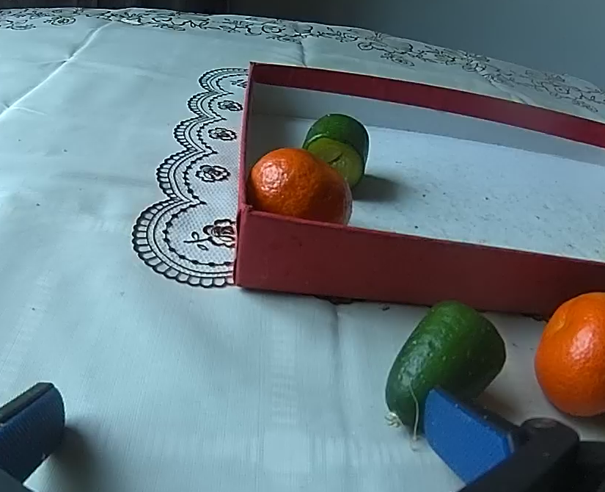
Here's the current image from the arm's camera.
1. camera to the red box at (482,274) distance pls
Around 20.0cm
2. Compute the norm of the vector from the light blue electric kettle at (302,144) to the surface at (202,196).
I can't answer that: there isn't a light blue electric kettle in the photo.
